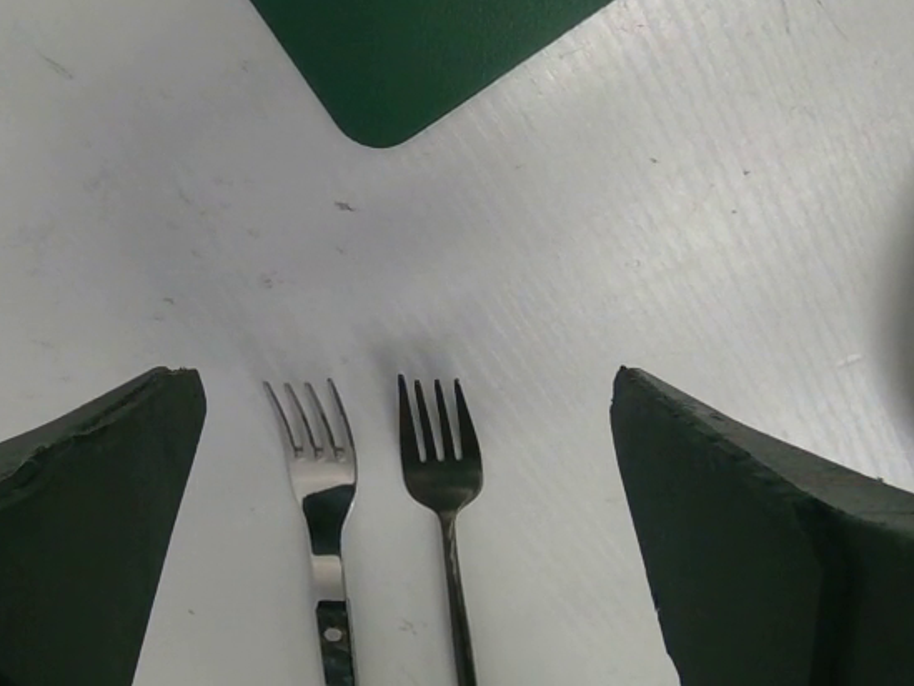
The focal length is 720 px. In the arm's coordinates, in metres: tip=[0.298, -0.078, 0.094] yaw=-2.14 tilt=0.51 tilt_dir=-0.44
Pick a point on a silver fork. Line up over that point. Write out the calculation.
Silver fork: pixel (322, 448)
Spot straight below the gripper: (423, 283)
Offset right in the picture ~ -0.034 m
Offset up in the picture ~ -0.060 m
Picture right, in the arm's axes = (cos(yaw), sin(yaw)) = (cos(-2.14), sin(-2.14)) = (-0.539, -0.842)
Picture up, in the arm's axes = (-sin(yaw), cos(yaw)) = (0.842, -0.539)
Move = offset right * picture right + offset up * picture up = -0.034 * (-0.539, -0.842) + (-0.060) * (0.842, -0.539) = (-0.032, 0.061) m
Goal = tip + move = (0.298, -0.078) + (-0.032, 0.061) = (0.266, -0.017) m
Length of the move = sqrt((-0.032)**2 + 0.061**2) = 0.069 m
Lined up before moving (within 0.02 m)? 0.069 >= 0.02, so no
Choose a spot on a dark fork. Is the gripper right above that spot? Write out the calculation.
Dark fork: pixel (440, 468)
Spot straight below the gripper: (423, 283)
Offset right in the picture ~ 0.006 m
Offset up in the picture ~ -0.065 m
Picture right, in the arm's axes = (cos(yaw), sin(yaw)) = (cos(-2.14), sin(-2.14)) = (-0.539, -0.842)
Picture up, in the arm's axes = (-sin(yaw), cos(yaw)) = (0.842, -0.539)
Move = offset right * picture right + offset up * picture up = 0.006 * (-0.539, -0.842) + (-0.065) * (0.842, -0.539) = (-0.058, 0.030) m
Goal = tip + move = (0.298, -0.078) + (-0.058, 0.030) = (0.240, -0.048) m
Length of the move = sqrt((-0.058)**2 + 0.030**2) = 0.065 m
Lined up (within 0.02 m)? 0.065 >= 0.02, so no
